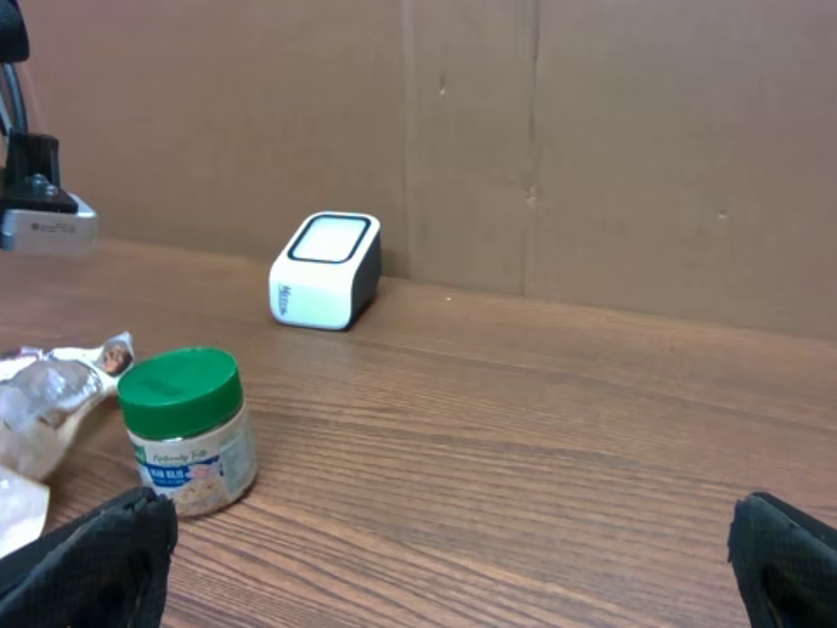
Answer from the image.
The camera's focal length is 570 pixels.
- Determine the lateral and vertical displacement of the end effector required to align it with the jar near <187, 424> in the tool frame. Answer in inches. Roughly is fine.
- Move 6 inches to the left and 5 inches down.
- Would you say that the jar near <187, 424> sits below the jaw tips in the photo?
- No.
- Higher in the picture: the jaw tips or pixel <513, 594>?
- The jaw tips are higher in the picture.
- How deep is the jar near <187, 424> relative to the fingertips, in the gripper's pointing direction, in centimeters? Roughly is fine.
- I'd say 18 centimeters.
